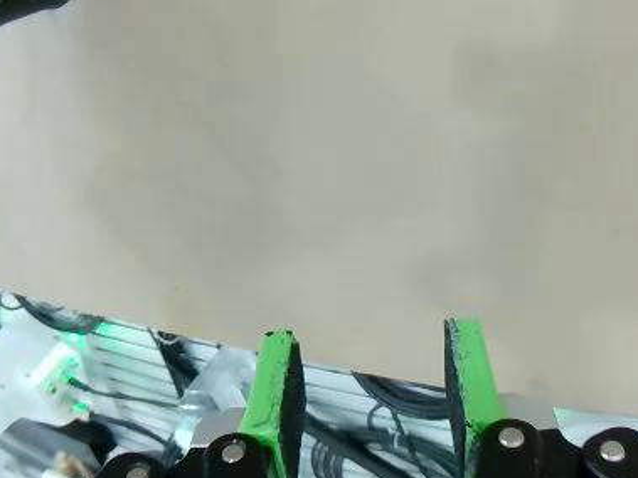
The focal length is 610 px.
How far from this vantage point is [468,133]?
1.045 feet

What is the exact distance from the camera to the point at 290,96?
1.154ft

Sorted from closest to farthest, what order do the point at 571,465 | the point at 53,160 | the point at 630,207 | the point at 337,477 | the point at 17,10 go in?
1. the point at 571,465
2. the point at 630,207
3. the point at 17,10
4. the point at 53,160
5. the point at 337,477

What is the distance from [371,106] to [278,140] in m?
0.07

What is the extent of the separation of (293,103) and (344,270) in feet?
0.38

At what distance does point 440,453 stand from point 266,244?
0.38 meters

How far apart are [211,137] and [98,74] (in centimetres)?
10.1

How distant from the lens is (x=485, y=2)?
10.98 inches

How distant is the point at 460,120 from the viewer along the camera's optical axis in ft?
1.04

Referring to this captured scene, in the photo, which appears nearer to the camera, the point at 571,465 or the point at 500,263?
the point at 571,465

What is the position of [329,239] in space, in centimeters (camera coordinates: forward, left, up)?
(39.4, -0.6, -0.1)

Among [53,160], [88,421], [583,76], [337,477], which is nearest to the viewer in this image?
[583,76]

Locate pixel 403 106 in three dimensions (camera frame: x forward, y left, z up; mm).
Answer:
(327, -46, 72)

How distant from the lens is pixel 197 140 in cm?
39.7

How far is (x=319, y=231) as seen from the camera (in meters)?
0.39

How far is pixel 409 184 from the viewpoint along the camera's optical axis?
34.9 cm

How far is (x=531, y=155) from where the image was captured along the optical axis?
31.0 centimetres

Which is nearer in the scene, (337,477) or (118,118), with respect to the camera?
(118,118)

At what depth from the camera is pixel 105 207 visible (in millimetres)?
471

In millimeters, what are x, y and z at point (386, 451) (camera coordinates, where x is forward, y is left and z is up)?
(692, -77, -253)

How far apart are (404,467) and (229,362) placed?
0.24 metres

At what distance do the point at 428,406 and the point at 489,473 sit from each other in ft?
1.78

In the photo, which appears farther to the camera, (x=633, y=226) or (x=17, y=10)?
(x=17, y=10)
